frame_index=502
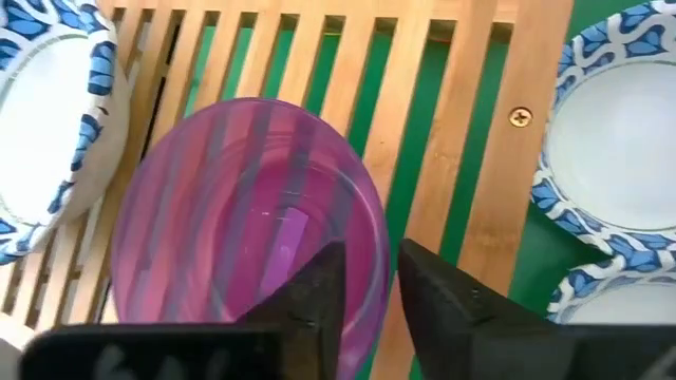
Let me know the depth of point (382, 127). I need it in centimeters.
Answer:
15.9 cm.
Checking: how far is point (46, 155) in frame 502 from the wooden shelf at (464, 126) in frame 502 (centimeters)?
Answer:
27.4 cm.
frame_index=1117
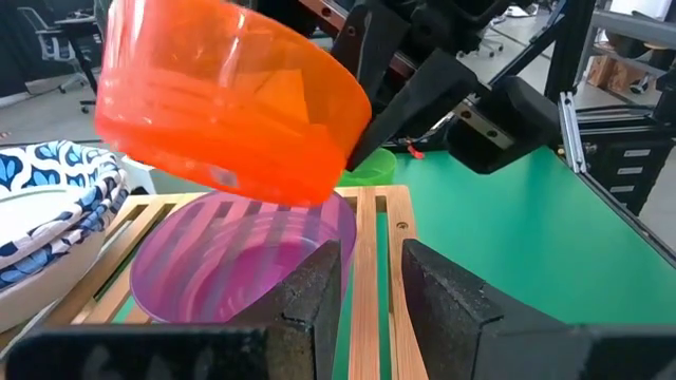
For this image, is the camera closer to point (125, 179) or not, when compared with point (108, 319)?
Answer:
No.
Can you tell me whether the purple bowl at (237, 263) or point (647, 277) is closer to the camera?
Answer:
The purple bowl at (237, 263).
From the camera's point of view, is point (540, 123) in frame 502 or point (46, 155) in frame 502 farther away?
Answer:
Point (46, 155) in frame 502.
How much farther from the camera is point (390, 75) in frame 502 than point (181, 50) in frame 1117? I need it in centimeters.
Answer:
5.3 cm.
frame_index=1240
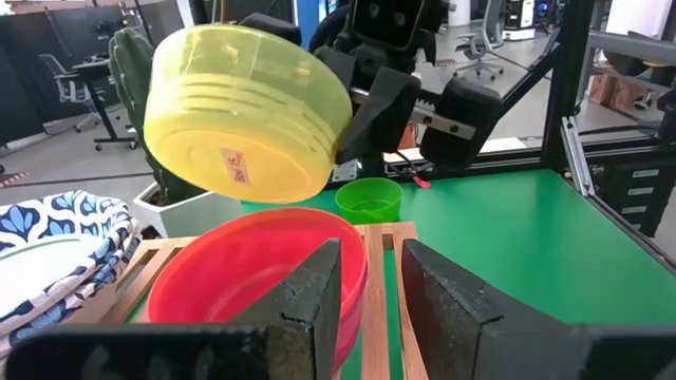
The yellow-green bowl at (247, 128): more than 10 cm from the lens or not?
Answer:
Yes.
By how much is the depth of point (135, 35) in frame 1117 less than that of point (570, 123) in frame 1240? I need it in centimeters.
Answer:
57.9 cm.
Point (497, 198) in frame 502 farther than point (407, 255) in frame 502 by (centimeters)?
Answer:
4.9 cm.
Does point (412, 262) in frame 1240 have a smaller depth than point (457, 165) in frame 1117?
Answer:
Yes.
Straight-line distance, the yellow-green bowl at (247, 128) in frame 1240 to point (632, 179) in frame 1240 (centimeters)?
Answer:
90.1 cm.
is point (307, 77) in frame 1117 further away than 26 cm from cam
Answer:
No.
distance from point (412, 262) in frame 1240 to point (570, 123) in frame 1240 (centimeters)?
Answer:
76.5 cm.
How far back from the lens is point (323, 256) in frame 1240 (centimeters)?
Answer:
9.0 cm.
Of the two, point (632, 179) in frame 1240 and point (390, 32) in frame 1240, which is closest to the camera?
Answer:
Point (390, 32) in frame 1240.
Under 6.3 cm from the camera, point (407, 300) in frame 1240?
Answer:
No.
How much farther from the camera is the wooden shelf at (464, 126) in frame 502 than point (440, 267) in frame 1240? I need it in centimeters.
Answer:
6.8 cm.
